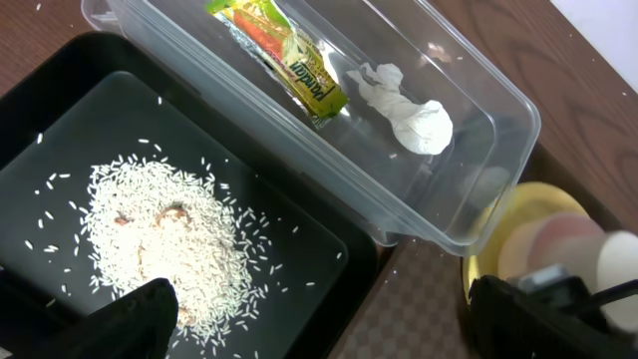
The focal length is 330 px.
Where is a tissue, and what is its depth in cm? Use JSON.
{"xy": [409, 115], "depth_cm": 28.3}
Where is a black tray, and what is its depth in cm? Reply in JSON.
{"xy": [300, 290], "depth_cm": 27.6}
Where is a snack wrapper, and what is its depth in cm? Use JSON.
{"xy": [284, 60], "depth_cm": 27.8}
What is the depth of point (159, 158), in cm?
25.6
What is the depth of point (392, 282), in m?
0.302
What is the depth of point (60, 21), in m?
0.247
